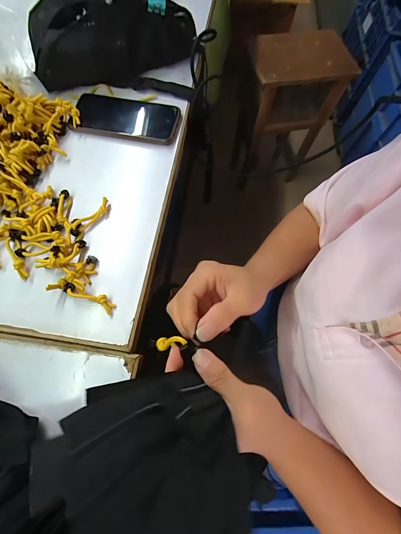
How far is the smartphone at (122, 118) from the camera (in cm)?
37.7
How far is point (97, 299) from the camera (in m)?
0.27
